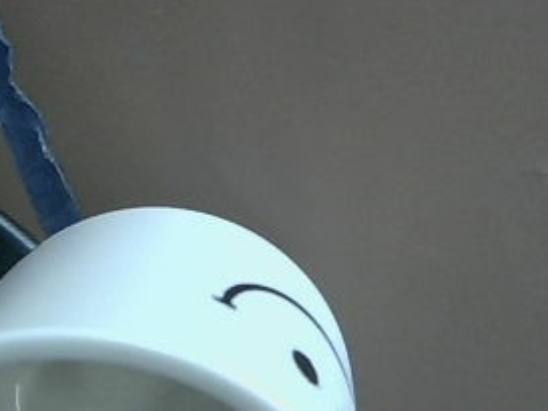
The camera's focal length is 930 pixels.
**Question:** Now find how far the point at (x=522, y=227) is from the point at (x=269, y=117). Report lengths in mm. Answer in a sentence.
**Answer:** The 3D distance between the point at (x=269, y=117) and the point at (x=522, y=227) comes to 64 mm.

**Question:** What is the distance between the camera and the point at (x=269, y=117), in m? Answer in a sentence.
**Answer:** The camera sees the point at (x=269, y=117) at a depth of 0.213 m.

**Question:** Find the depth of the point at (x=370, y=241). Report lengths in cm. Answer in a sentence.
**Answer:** Looking through the camera, the point at (x=370, y=241) is about 22.1 cm away.

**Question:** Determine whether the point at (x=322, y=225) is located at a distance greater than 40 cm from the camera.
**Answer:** no

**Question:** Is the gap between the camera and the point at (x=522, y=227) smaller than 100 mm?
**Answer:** no

